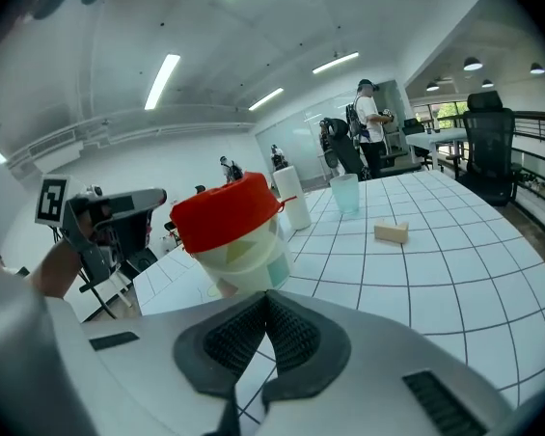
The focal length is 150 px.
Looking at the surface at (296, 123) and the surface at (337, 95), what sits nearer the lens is the surface at (337, 95).
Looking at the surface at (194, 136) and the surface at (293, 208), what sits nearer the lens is the surface at (293, 208).
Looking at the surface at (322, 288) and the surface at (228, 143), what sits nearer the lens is the surface at (322, 288).
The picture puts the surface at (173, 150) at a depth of 3.19 metres.
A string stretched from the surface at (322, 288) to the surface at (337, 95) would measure 5.41 metres.
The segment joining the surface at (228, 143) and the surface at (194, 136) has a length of 1.23 metres.
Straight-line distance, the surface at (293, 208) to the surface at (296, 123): 5.33 metres.
